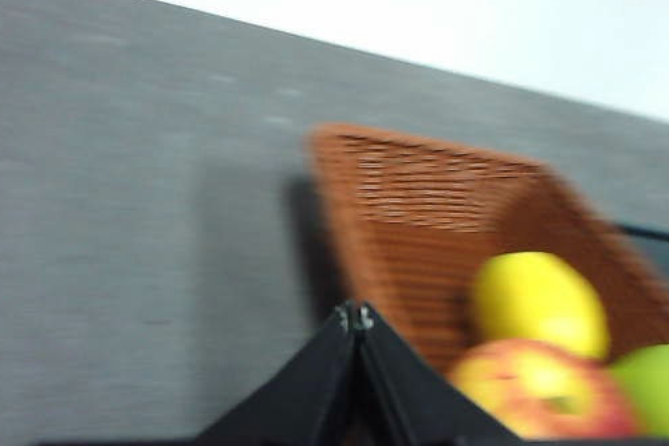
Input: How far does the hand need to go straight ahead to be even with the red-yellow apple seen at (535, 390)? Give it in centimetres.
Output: About 6.5 centimeters, forward only.
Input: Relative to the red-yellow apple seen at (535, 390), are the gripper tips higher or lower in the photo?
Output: In the photo, the gripper tips appear higher than the red-yellow apple seen at (535, 390).
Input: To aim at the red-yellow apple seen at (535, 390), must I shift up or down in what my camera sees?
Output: It's down.
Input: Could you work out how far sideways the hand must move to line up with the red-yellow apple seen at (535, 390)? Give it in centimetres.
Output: 6.4 centimeters right, more or less.
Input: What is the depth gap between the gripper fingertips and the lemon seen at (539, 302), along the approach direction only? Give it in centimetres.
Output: 14.1 centimeters from the fingertips.
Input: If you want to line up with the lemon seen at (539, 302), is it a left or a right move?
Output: I'd say right.
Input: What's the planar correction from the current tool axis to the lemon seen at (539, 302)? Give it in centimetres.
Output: Go 8.8 centimeters right and 7.6 centimeters down.
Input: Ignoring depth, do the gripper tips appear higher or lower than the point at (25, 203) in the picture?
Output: In the picture, the gripper tips appear lower than the point at (25, 203).
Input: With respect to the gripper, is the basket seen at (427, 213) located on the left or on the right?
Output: Looks like right.
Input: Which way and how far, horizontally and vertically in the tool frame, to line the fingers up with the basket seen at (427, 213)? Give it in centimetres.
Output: Move 5.0 centimeters right and 8.6 centimeters down.
